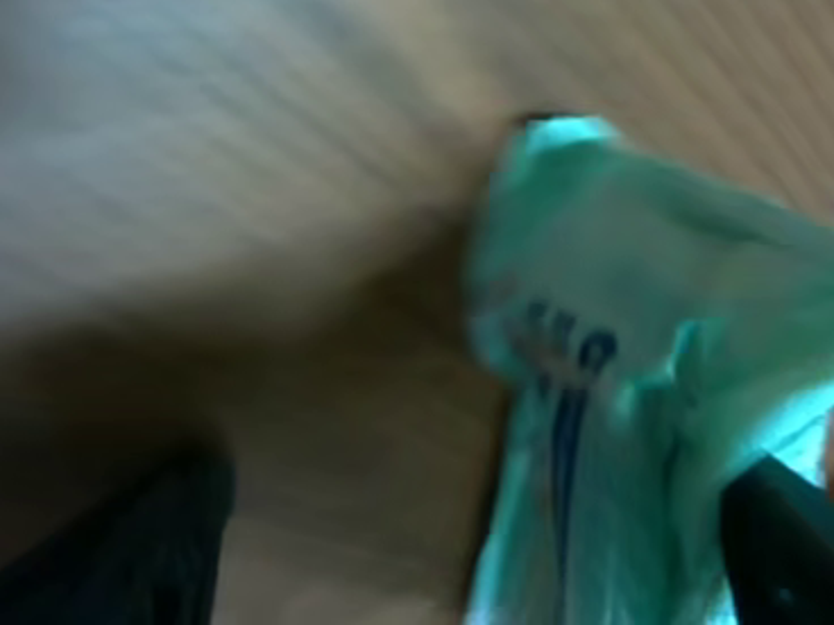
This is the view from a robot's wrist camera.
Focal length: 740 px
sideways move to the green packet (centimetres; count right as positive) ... +2.6
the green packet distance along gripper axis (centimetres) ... 0.6
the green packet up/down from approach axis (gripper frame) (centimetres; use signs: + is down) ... -2.1
